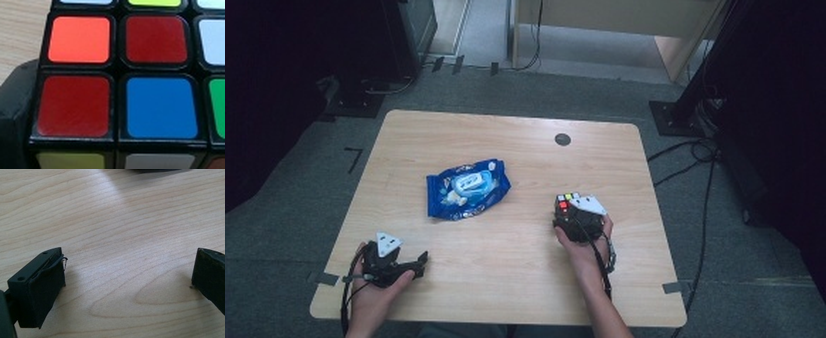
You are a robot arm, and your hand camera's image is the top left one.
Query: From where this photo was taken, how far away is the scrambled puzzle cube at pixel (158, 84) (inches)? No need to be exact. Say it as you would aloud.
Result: three inches
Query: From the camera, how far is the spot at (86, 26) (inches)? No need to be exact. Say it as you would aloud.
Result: three inches
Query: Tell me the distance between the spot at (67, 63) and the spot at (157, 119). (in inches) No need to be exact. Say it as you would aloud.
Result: one inch
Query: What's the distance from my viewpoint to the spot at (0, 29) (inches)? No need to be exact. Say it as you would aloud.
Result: seven inches
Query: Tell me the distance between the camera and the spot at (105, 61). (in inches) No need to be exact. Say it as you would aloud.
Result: three inches
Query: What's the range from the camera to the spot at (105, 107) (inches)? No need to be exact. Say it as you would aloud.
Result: three inches
